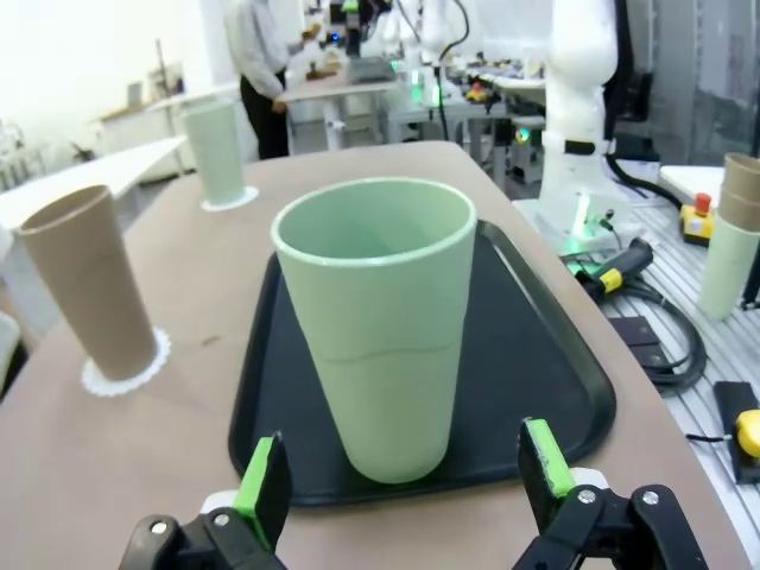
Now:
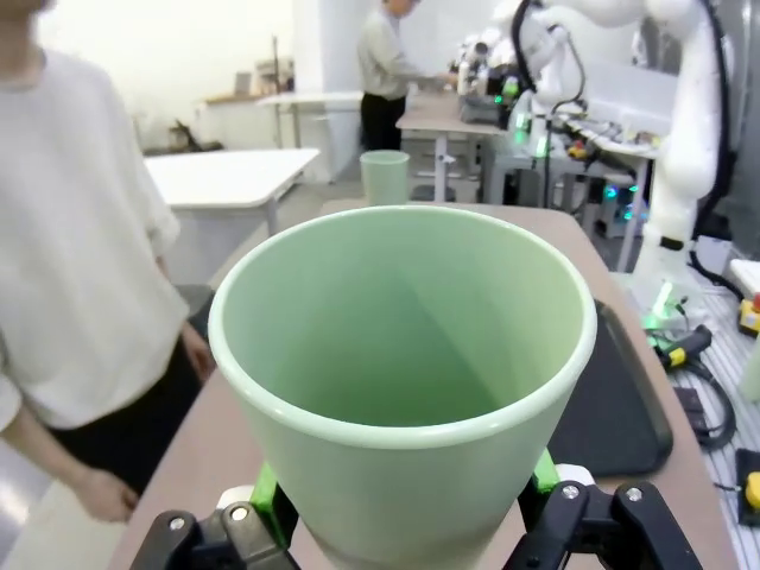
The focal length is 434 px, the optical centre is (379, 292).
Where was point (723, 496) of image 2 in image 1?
[708, 451]
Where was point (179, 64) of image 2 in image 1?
[72, 87]
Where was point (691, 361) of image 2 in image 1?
[632, 283]
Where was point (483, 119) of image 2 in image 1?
[369, 77]
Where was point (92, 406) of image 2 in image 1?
out of view
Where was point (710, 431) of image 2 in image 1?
[674, 367]
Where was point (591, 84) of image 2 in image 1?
[480, 24]
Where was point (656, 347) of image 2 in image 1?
[580, 273]
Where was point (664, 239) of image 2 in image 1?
[569, 143]
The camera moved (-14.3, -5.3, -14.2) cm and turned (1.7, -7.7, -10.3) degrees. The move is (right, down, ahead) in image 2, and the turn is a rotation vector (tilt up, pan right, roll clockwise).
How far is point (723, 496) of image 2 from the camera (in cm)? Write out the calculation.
Same point in image 1: (708, 451)
Lens distortion: too large to triangulate
Depth ≈ 44.6 cm
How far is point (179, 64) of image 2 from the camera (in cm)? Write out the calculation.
Same point in image 1: (72, 87)
Lens distortion: too large to triangulate
Depth ≈ 405.3 cm
